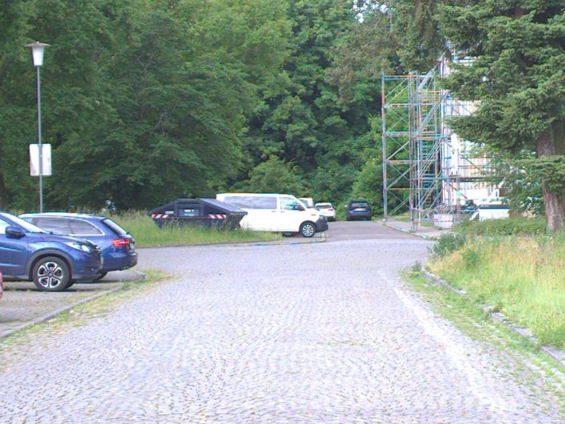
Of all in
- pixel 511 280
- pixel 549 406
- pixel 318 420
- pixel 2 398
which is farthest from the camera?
pixel 511 280

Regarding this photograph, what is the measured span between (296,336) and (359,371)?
4.74m

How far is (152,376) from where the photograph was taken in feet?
58.7

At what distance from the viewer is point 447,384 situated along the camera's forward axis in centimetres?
1704

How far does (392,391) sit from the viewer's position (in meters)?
16.3

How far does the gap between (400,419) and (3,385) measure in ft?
16.1

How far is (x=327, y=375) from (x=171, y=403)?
2432mm

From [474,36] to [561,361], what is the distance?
3006 centimetres

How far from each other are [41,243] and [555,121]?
15.4 m

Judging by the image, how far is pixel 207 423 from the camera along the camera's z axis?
14.3 m

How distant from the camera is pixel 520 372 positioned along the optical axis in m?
18.2

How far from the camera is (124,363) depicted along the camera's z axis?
1940 cm

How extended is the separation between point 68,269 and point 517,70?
1524 cm

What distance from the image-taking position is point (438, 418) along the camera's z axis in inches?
573

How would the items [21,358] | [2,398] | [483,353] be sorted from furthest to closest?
[21,358], [483,353], [2,398]

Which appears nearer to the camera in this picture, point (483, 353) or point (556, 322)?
point (483, 353)

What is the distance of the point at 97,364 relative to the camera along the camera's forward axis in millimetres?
19986

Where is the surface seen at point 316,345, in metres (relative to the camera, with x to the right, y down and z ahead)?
(0.37, 1.42, 21.73)

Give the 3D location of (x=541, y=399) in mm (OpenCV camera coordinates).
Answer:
(2050, 1476, 15980)

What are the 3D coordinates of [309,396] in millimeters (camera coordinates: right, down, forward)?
(214, 1424, 15726)

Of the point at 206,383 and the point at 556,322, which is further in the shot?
the point at 556,322

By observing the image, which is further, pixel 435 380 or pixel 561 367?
pixel 561 367

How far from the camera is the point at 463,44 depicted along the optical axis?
50.8 m
